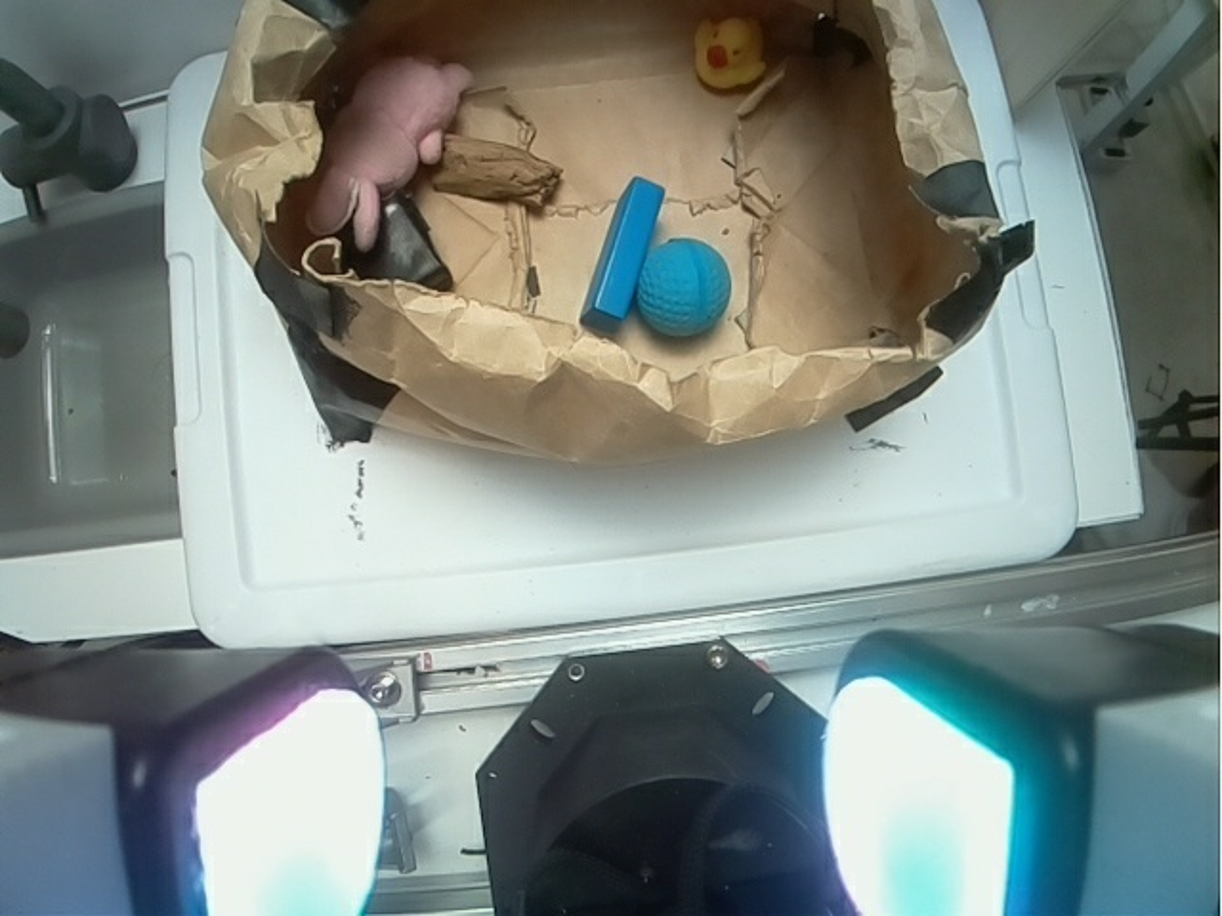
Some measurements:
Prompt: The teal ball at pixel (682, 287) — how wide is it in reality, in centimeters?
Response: That'd be about 4 cm.

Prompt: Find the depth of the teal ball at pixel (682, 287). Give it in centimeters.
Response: Approximately 25 cm.

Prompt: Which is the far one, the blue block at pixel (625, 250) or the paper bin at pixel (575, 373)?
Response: The blue block, I'd say.

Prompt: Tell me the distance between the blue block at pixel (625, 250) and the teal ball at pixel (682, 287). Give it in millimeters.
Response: The distance is about 29 mm.

